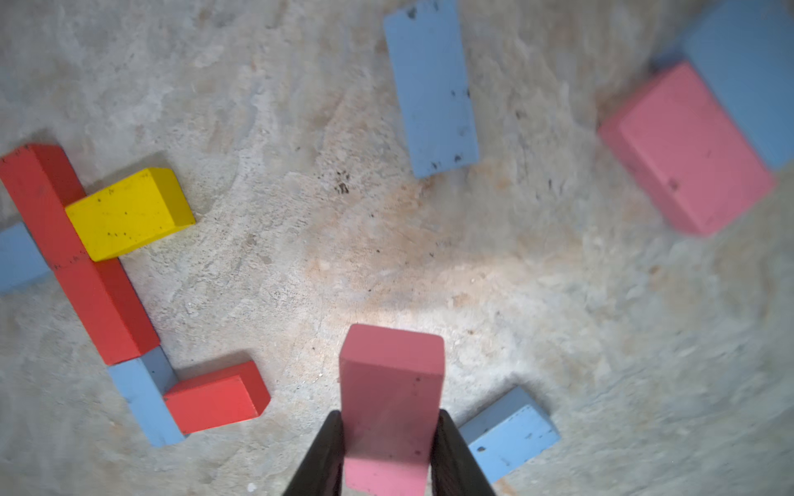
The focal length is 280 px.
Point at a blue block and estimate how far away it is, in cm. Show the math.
Pixel: (423, 28)
Opposite edges: (397, 93), (467, 81)
Size in the image = sqrt((467 - 397)**2 + (93 - 81)**2) = 71 px
Physical size ~ 2.9 cm
Depth = focal length * physical size / size in the image = 280 * 2.9 / 71 = 11.4 cm
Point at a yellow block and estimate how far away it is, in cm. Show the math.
Pixel: (130, 214)
Opposite edges: (80, 237), (181, 191)
Size in the image = sqrt((181 - 80)**2 + (237 - 191)**2) = 111 px
Physical size ~ 6.3 cm
Depth = focal length * physical size / size in the image = 280 * 6.3 / 111 = 15.9 cm
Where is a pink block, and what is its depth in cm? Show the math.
Pixel: (390, 360)
Opposite edges: (341, 406), (437, 419)
Size in the image = sqrt((437 - 341)**2 + (419 - 406)**2) = 97 px
Physical size ~ 2.8 cm
Depth = focal length * physical size / size in the image = 280 * 2.8 / 97 = 8.1 cm
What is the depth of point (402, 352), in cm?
7.8
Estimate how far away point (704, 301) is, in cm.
13.8
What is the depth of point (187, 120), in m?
0.148
